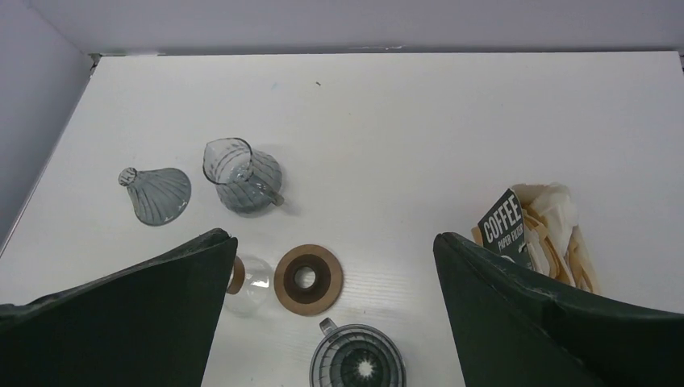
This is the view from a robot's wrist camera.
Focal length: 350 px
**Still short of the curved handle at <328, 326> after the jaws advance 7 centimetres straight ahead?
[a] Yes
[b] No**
[b] No

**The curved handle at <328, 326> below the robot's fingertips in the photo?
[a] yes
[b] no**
[a] yes

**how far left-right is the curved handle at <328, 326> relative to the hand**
1.0 centimetres left

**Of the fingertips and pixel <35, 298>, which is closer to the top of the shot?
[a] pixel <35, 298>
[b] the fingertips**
[b] the fingertips

